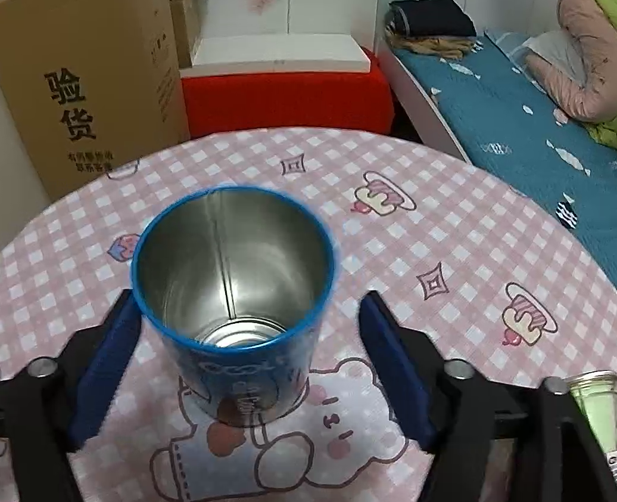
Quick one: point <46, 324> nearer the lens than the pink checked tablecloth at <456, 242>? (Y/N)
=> Y
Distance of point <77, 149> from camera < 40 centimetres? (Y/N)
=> N
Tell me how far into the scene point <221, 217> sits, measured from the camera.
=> Approximately 14.2 centimetres
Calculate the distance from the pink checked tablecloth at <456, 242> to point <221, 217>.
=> Approximately 20.0 centimetres
